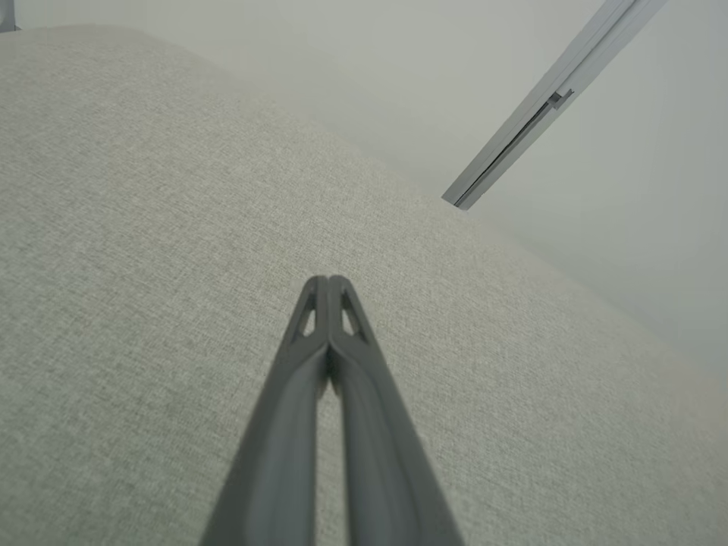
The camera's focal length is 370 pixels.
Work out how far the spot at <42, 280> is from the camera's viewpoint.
15.1 cm
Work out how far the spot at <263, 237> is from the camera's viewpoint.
23.1 cm
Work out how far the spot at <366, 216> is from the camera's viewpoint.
30.8 cm
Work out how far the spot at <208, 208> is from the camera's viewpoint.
22.4 cm
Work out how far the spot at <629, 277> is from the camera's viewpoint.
78.4 cm
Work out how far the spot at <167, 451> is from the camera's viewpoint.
13.8 cm
